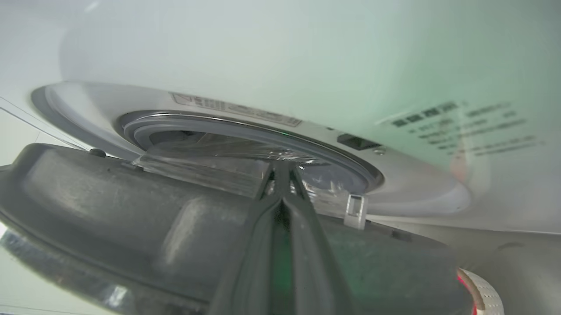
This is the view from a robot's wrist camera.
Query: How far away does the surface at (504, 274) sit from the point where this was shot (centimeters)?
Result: 38.2
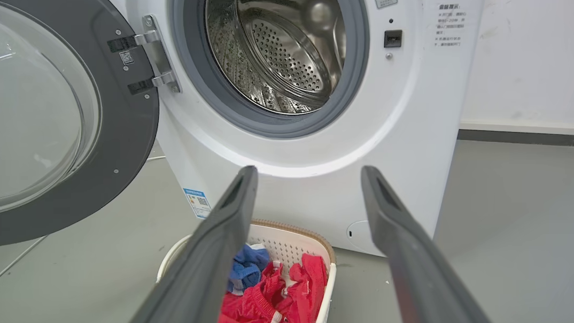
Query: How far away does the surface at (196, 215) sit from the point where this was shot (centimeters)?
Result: 77.8
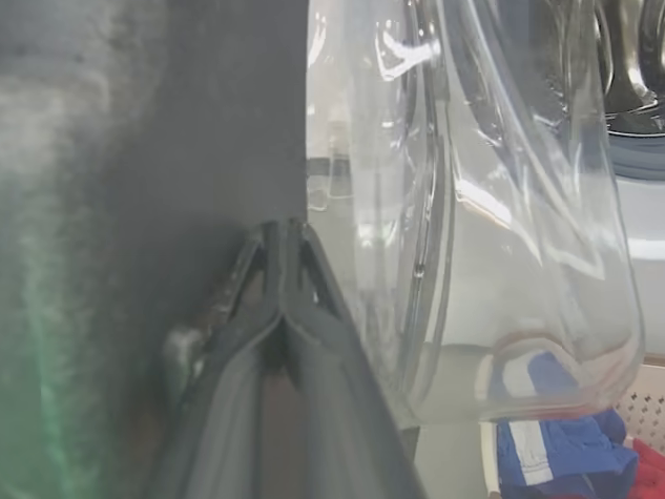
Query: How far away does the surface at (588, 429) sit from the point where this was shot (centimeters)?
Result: 49.3
